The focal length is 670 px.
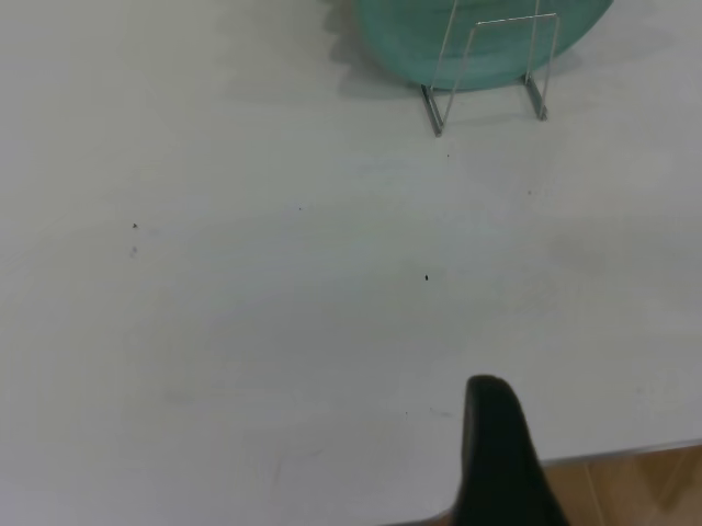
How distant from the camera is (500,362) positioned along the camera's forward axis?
43.3 cm

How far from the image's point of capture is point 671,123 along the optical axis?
0.52 metres

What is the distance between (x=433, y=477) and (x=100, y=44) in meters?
0.45

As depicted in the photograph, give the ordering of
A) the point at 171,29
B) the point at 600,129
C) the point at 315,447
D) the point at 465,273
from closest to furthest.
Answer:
the point at 315,447 < the point at 465,273 < the point at 600,129 < the point at 171,29

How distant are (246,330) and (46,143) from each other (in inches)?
9.12

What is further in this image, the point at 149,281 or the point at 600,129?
the point at 600,129

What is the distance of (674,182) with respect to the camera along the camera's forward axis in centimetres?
49.8

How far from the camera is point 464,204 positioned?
0.49 m

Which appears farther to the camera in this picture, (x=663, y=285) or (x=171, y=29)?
(x=171, y=29)

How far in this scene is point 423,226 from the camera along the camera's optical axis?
485 mm

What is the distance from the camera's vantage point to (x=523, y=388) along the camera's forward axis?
42.5 centimetres

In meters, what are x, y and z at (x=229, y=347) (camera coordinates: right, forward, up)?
(-0.085, 0.444, -0.051)

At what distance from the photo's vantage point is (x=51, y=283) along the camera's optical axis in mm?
470

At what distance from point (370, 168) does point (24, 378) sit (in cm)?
27.8

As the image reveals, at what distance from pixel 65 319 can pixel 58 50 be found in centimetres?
25.4

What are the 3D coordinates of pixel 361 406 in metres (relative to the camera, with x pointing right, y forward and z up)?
(0.002, 0.423, -0.085)

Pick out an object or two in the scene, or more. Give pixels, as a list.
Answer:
- wooden floor [637,482]

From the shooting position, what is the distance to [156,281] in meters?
0.47
